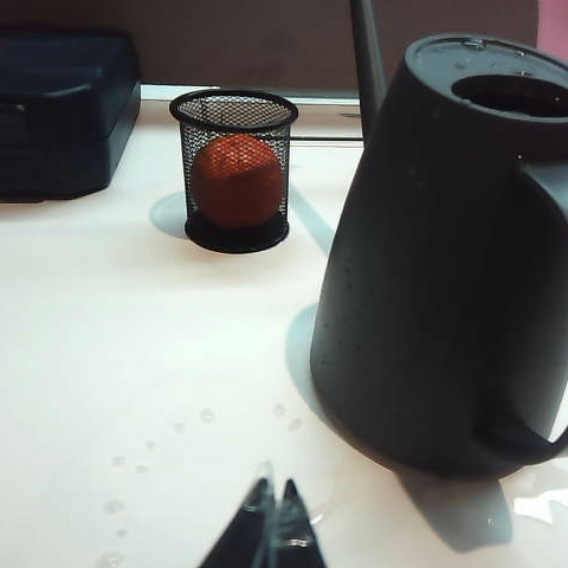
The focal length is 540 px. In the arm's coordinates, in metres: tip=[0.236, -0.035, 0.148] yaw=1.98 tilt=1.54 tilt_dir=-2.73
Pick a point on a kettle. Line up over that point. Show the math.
Kettle: at (485, 236)
Where the gripper would land: below the image
Offset right in the image ≈ 0.067 m
Offset up in the image ≈ 0.118 m
Image right, in the arm's axes = (cos(yaw), sin(yaw)) = (cos(1.98), sin(1.98)) = (-0.398, 0.917)
Image up, in the arm's axes = (-sin(yaw), cos(yaw)) = (-0.917, -0.398)
Move = offset right * image right + offset up * image up = 0.067 * (-0.398, 0.917) + 0.118 * (-0.917, -0.398) = (-0.135, 0.014) m
New position = tip + move = (0.236, -0.035) + (-0.135, 0.014) = (0.101, -0.021) m
Distance to move = sqrt((-0.135)^2 + 0.014^2) = 0.136 m
Lined up before moving (within 0.02 m)? 0.136 >= 0.02, so no
